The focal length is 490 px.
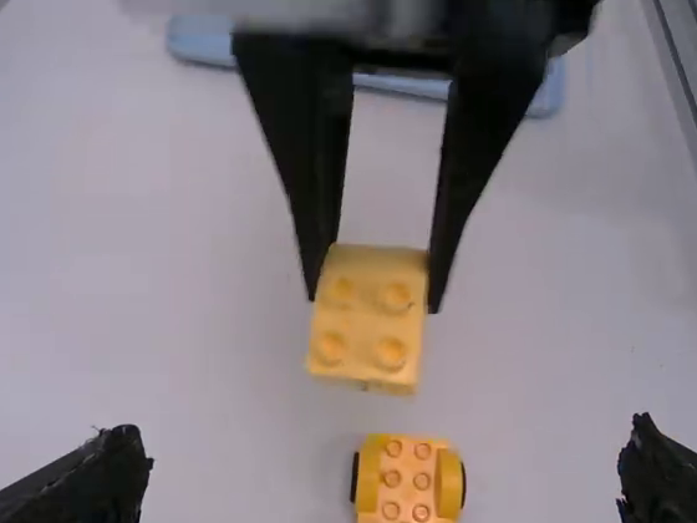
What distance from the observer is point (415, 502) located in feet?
0.826

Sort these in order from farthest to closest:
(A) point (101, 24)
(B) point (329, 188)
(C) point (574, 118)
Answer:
(A) point (101, 24), (C) point (574, 118), (B) point (329, 188)

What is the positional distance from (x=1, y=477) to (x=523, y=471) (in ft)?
0.975

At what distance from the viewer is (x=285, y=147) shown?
13.0cm

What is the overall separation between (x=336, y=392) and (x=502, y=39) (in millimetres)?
240

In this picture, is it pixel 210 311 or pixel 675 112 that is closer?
pixel 210 311

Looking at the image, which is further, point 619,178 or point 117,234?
point 619,178

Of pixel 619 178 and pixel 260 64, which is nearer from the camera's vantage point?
pixel 260 64

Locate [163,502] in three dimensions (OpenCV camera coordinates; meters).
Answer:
(-0.102, 0.134, 0.270)

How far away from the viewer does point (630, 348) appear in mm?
322

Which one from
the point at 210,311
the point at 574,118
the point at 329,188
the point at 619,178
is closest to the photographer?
the point at 329,188

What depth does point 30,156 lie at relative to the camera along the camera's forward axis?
405 millimetres

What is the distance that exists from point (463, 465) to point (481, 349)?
77 mm

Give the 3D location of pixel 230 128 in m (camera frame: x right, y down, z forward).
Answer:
(-0.100, -0.113, 0.426)

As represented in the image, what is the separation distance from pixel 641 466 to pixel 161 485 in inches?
10.38

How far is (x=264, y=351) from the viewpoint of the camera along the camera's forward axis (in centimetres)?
31.9

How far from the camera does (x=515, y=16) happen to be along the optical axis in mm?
106

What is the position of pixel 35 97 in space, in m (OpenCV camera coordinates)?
(-0.271, -0.142, 0.442)

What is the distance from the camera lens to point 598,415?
29.7 cm

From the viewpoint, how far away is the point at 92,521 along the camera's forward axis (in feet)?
0.272

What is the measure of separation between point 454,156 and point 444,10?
33 millimetres

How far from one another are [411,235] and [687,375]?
0.215m

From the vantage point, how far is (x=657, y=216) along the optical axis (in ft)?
1.264
